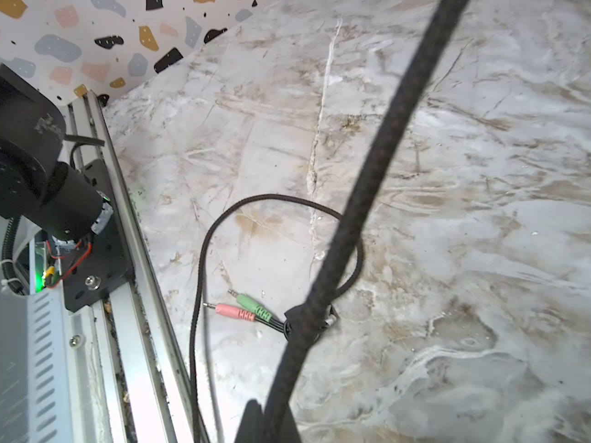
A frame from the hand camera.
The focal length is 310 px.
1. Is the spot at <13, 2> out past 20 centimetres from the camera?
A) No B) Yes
B
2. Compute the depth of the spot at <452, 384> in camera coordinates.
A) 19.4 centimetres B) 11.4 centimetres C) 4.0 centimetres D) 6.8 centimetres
A
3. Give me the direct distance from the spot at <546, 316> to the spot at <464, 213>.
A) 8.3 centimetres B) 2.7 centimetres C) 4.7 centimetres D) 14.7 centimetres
A
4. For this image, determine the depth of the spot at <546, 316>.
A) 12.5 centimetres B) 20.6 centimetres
B
